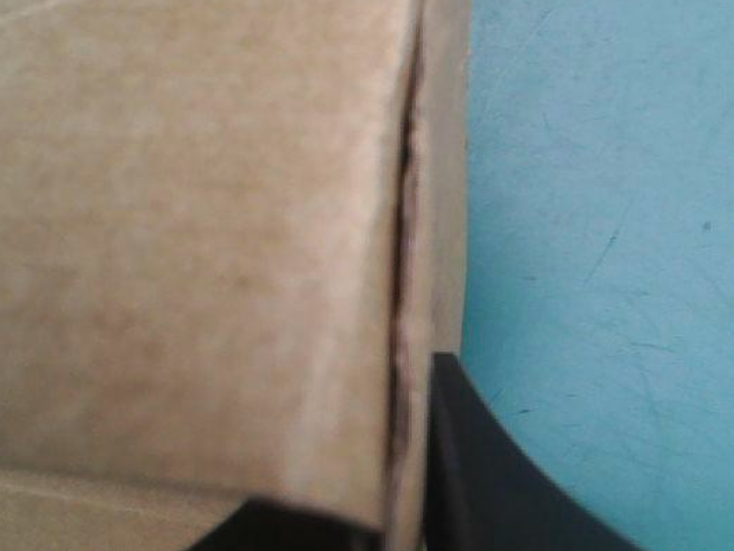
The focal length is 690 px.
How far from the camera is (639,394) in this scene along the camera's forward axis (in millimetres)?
286

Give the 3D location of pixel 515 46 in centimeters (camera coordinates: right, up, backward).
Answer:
(6.2, 9.5, -28.0)

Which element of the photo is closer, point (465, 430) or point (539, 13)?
point (465, 430)

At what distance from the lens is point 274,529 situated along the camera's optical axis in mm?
72

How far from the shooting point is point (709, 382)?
0.282 meters

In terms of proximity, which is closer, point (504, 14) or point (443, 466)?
point (443, 466)

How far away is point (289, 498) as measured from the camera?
80 millimetres

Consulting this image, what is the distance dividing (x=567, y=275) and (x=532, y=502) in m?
0.220

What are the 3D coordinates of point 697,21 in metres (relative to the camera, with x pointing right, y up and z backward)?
(0.134, 0.103, -0.271)

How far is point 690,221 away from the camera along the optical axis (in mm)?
278

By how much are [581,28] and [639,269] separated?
103 millimetres

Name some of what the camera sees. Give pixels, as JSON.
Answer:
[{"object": "brown box", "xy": [184, 201]}]

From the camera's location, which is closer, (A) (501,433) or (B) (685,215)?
(A) (501,433)

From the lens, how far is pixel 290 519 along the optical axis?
2.92 inches

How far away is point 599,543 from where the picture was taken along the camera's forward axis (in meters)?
0.068

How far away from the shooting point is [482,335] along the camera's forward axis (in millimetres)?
291

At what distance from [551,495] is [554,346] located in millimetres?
217

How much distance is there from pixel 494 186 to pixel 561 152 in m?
0.031
